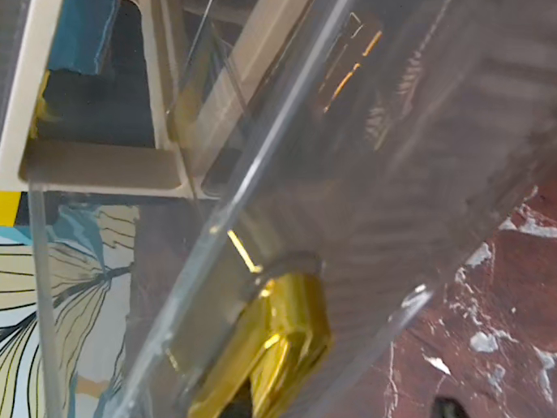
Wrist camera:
The z-distance from the camera to the spot at (515, 347) is 203mm.
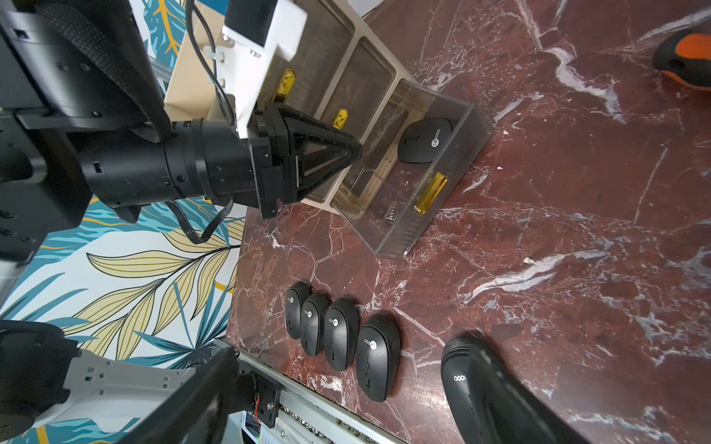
The z-distance from the camera to the spot at (566, 413) is 209mm.
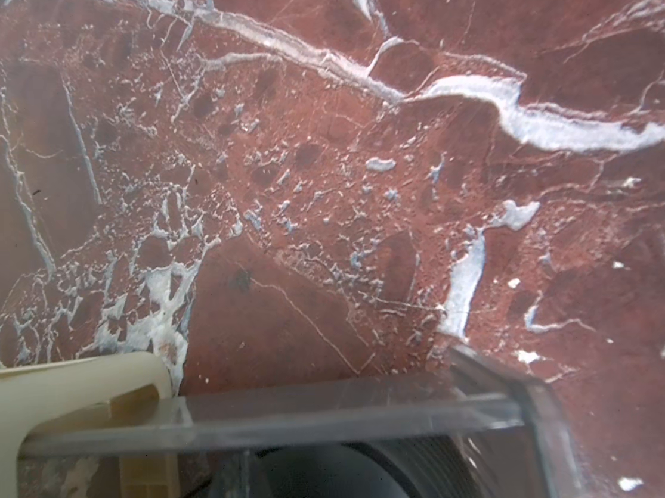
The z-distance from the camera to the spot at (527, 359) is 147mm.
